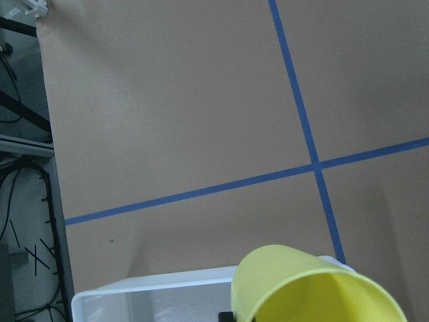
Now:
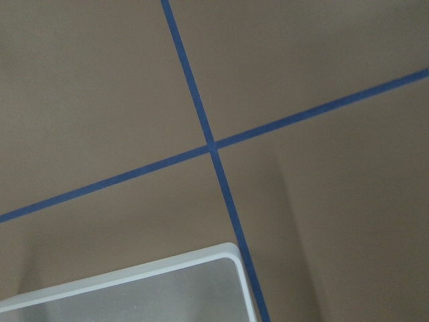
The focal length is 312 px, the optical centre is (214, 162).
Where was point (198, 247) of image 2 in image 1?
hidden
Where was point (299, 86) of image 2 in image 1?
[409, 116]
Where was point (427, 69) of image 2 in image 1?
out of view
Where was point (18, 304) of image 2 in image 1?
[147, 287]
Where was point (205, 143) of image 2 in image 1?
[310, 163]
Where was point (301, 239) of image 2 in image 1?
[400, 263]
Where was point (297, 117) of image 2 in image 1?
[404, 145]
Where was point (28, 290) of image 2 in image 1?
[136, 275]
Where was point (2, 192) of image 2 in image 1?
[121, 187]
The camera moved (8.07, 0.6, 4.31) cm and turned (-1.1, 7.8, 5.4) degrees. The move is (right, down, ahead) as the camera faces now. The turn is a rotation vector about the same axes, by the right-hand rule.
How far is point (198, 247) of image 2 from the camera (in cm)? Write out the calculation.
Match in image 1: hidden, so can't triangulate
Depth by eye ≈ 38.3 cm
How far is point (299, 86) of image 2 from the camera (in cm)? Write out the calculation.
Match in image 1: (409, 116)
Lens distortion: small
Without the rotation = (409, 116) rotated by (1.1, -7.8, -5.4) degrees = (350, 98)
Parallax in x = 350 − 299 = 51 px
Pixels from centre = 350 − 214 = 136 px
Depth = (focal length × move right − pixels from centre × move ahead) ÷ parallax = (312 × 8.07 − 136 × 4.31) ÷ 51 = (2517.84 − 586.16) ÷ 51 = 1931.68 ÷ 51 = 37.9 cm
